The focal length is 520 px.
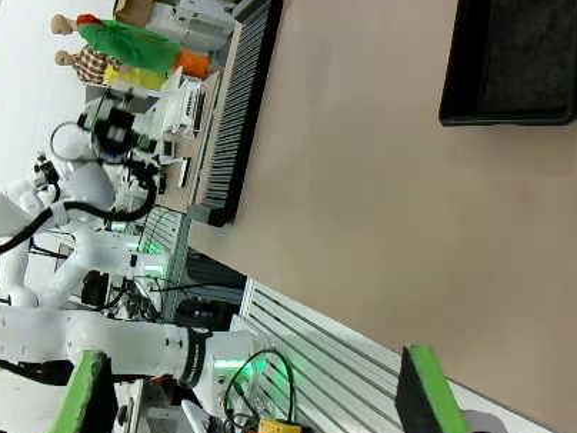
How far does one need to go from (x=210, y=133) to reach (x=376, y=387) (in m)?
0.791

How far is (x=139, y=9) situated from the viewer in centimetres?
480.6

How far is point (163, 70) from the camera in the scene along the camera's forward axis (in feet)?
14.258

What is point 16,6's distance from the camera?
4409mm

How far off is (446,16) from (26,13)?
17.158 feet

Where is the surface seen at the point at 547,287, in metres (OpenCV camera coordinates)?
(0.172, 0.047, 0.309)

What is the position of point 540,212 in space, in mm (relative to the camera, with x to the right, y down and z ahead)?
(175, -3, 328)

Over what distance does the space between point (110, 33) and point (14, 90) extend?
151.3cm

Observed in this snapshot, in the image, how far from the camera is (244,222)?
34.55 inches

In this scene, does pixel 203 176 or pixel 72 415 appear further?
pixel 203 176

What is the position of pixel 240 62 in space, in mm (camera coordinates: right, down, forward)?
(-97, -325, 1047)

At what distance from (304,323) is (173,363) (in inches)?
11.52

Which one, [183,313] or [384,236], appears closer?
[384,236]

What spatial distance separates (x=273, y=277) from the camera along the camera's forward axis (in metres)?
0.723

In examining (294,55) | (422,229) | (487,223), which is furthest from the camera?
(294,55)

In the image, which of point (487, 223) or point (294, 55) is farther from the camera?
point (294, 55)

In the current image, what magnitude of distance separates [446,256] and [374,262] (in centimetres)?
10.4

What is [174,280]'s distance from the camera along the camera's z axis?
6.884 feet

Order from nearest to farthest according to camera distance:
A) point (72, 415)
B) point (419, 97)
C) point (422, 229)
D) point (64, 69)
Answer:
point (72, 415) → point (422, 229) → point (419, 97) → point (64, 69)

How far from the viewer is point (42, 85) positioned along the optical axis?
468.3 centimetres

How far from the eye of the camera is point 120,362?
0.946 metres

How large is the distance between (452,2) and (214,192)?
0.643m

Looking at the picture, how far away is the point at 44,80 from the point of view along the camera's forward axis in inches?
184.74
